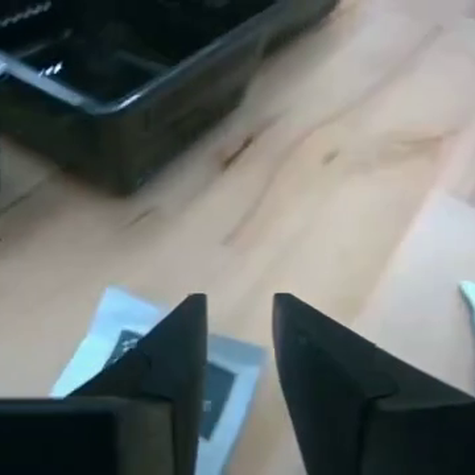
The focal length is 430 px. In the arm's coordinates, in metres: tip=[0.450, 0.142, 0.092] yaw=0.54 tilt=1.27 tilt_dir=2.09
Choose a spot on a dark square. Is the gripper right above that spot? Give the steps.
Dark square: pixel (221, 383)
Going straight down, the gripper lands at: (232, 379)
Offset right in the image ≈ -0.004 m
Offset up in the image ≈ 0.000 m
Image right, in the arm's axes = (cos(yaw), sin(yaw)) = (cos(0.54), sin(0.54)) = (0.858, 0.514)
Image up, in the arm's axes = (-sin(yaw), cos(yaw)) = (-0.514, 0.858)
Move = offset right * image right + offset up * image up = -0.004 * (0.858, 0.514) + 0.000 * (-0.514, 0.858) = (-0.003, -0.002) m
Target = tip + move = (0.450, 0.142) + (-0.003, -0.002) = (0.447, 0.140) m
Distance to move = sqrt((-0.003)^2 + (-0.002)^2) = 0.004 m
Lined up (within 0.02 m)? 0.004 < 0.02, so yes
